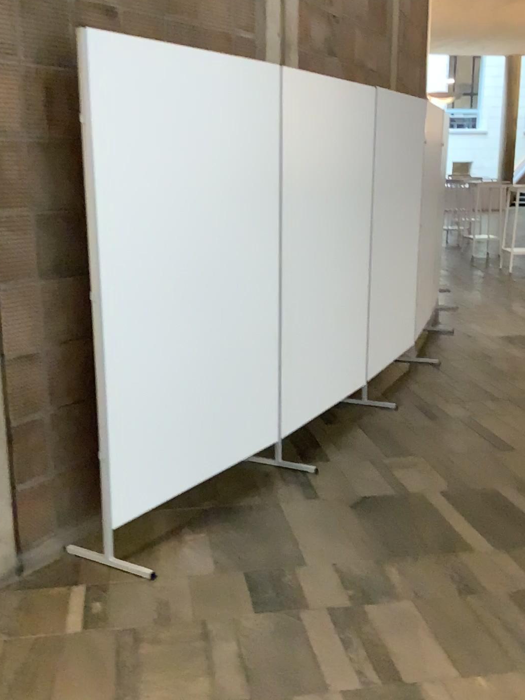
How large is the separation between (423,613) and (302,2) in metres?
3.26

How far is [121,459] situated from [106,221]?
91 centimetres

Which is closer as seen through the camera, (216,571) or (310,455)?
(216,571)

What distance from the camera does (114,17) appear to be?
3123 millimetres

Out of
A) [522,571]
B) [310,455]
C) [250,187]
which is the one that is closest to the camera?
[522,571]

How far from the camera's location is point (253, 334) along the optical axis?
3790 millimetres

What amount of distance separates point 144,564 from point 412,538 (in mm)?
1093

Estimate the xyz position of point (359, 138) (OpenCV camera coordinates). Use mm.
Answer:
(567, -1236, 4707)

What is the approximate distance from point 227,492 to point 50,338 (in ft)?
3.91

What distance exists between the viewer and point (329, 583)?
2.94 meters

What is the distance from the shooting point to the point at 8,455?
2.93m

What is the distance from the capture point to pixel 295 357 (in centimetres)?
417

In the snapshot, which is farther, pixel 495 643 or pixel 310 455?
pixel 310 455

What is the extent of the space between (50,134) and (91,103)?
27 centimetres

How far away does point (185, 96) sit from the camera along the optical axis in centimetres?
317

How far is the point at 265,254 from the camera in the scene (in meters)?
3.79

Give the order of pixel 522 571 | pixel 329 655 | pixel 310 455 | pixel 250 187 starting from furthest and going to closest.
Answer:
pixel 310 455 → pixel 250 187 → pixel 522 571 → pixel 329 655

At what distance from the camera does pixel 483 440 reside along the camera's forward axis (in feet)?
14.6

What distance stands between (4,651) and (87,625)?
0.90ft

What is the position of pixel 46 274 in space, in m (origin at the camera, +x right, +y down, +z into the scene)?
(-0.80, -0.28, 3.02)

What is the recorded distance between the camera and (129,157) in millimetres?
2920

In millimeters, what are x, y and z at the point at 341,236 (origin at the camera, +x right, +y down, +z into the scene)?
(443, -642, 4553)

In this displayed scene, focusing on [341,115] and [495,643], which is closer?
[495,643]
